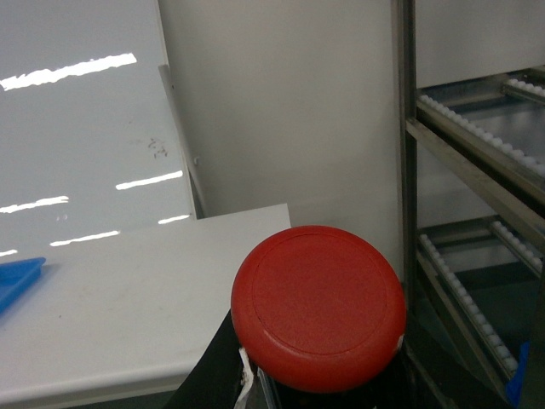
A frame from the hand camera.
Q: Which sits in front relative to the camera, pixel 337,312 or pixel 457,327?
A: pixel 337,312
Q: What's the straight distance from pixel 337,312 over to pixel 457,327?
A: 1119 mm
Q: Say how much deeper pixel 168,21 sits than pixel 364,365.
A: 976 mm
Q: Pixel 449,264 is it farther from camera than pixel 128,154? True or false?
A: true
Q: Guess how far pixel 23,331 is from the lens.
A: 621 mm
